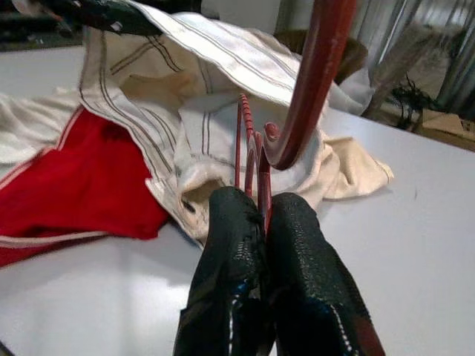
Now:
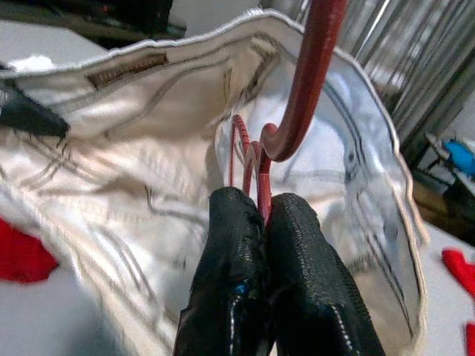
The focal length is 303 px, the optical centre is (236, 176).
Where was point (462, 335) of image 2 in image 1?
out of view
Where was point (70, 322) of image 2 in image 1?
[184, 260]
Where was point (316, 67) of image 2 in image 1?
on the gripper
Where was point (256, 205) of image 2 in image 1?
on the gripper
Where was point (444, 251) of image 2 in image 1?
out of view
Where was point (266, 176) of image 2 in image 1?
on the gripper
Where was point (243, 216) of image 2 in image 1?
on the gripper
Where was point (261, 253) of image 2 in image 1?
on the gripper
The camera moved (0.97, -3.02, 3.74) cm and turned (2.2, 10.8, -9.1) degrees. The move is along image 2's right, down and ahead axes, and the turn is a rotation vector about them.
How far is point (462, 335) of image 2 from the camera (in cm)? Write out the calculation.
In image 1: out of view, so can't triangulate
Depth ≈ 37.3 cm
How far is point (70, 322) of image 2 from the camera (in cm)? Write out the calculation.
In image 1: (184, 260)
Lens distortion: small
With the camera's turn undone = (184, 260) rotated by (-2.2, -10.8, 9.1) degrees = (107, 263)
Shift in y = 263 − 322 = -59 px
Pixels from centre = 263 − 176 = 87 px
Depth = (focal length × move down − pixels from centre × move ahead) / shift = (303 × (-3.02) − 87 × 3.74) / (-59) = (-915.06 − 325.38) / (-59) = -1240.44 / (-59) = 21.0 cm
